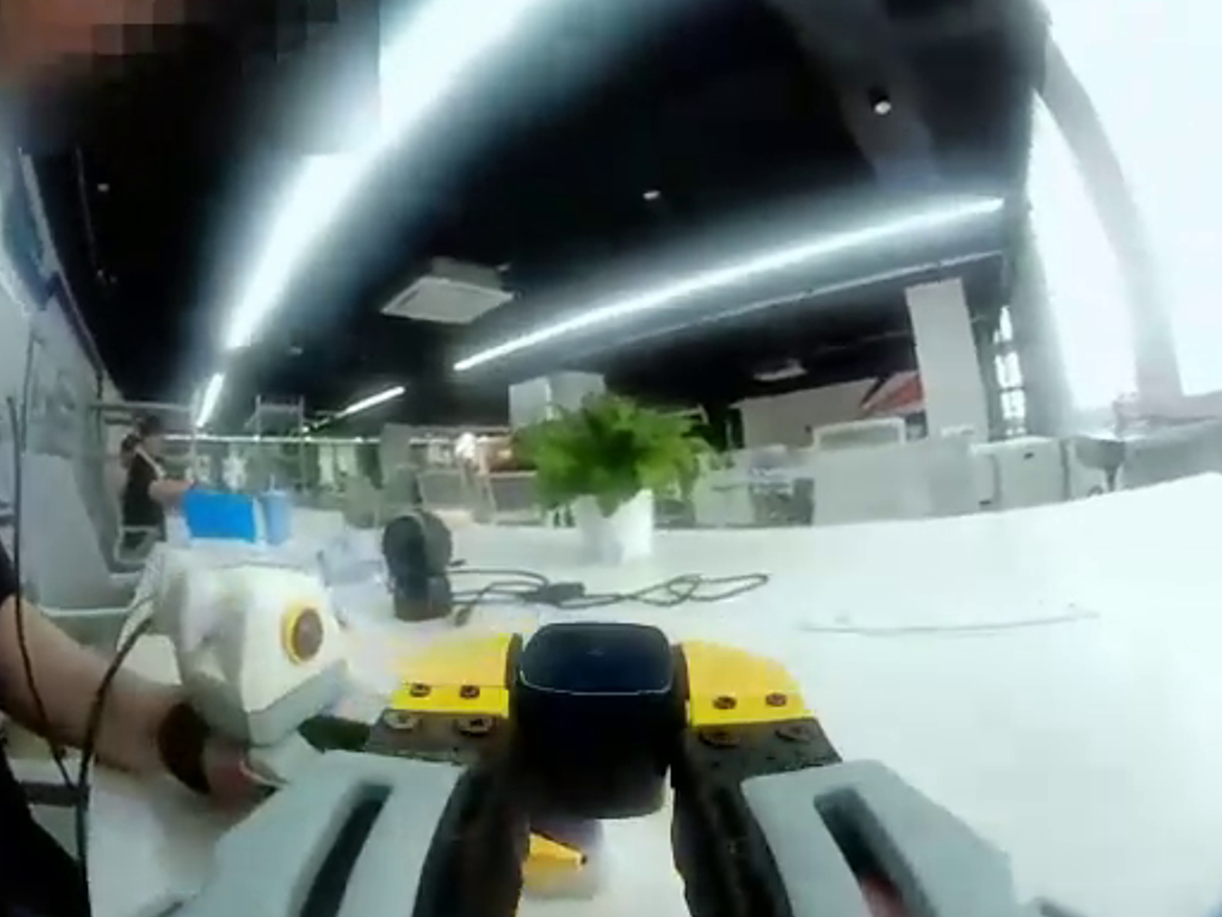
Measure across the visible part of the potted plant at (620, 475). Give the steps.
Physical size ≈ 30.4 cm
Opposite edges: (552, 507), (700, 439)
Size in pixels = √((700 - 552)² + (507 - 439)²) = 163 px
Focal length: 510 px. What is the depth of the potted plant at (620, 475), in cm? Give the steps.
Distance from the camera = focal length × physical size / size in pixels = 510 × 30.4 / 163 = 95.1 cm
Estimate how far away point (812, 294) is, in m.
4.515
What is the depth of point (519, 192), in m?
2.966
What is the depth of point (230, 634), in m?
0.133
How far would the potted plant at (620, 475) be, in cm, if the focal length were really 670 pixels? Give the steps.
Distance from the camera = focal length × physical size / size in pixels = 670 × 30.4 / 163 = 125.0 cm
